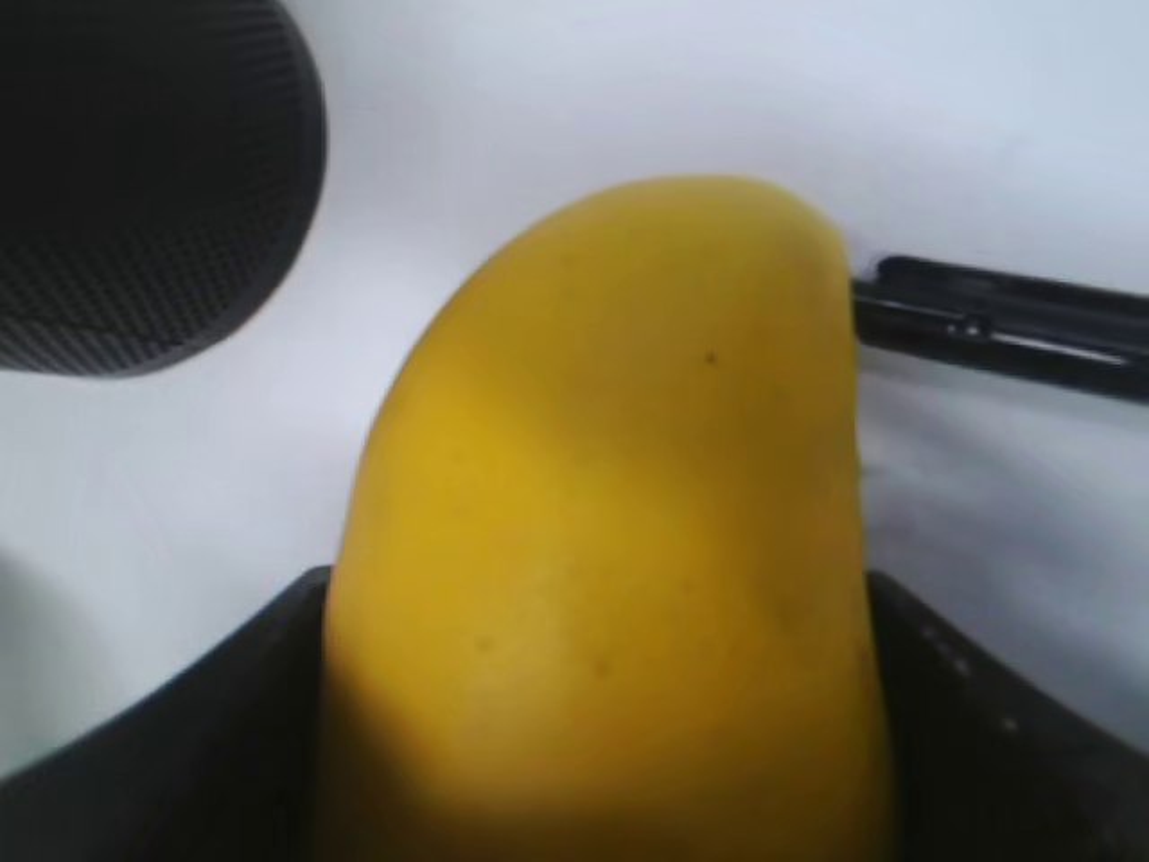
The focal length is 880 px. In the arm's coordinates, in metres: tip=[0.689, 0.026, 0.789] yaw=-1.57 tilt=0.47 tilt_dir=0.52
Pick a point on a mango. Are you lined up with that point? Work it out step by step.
Mango: pixel (611, 521)
Where the gripper would land: (594, 660)
Error right in the picture ≈ 0.011 m
Error up in the picture ≈ 0.023 m
Picture right, in the arm's axes = (cos(yaw), sin(yaw)) = (cos(-1.57), sin(-1.57)) = (0.001, -1.000)
Picture up, in the arm's axes = (-sin(yaw), cos(yaw)) = (1.000, 0.001)
Move = error right · picture right + error up · picture up = 0.011 · (0.001, -1.000) + 0.023 · (1.000, 0.001) = (0.023, -0.011) m
New position = tip + move = (0.689, 0.026) + (0.023, -0.011) = (0.712, 0.015) m
Distance to move = √(0.023² + (-0.011)²) = 0.025 m
Lined up (within 0.02 m)? 0.025 ≥ 0.02, so no
